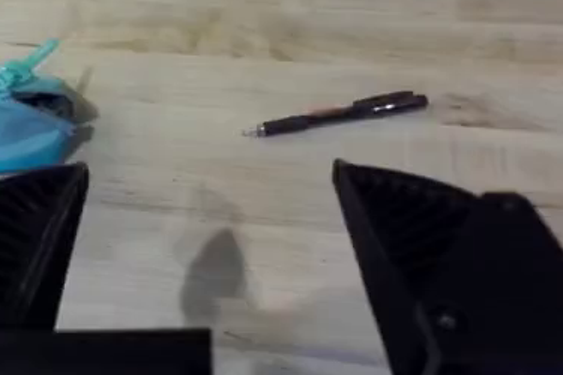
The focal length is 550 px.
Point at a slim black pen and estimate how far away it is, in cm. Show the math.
Location: (340, 113)
Edge pixels: (245, 133), (427, 96)
Size in the image = sqrt((427 - 245)^2 + (133 - 96)^2) = 186 px
True size ≈ 14.3 cm
Depth = focal length * true size / size in the image = 550 * 14.3 / 186 = 42.3 cm
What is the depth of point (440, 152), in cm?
41.6
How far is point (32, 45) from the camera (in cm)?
48.6
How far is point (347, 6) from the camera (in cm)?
46.4
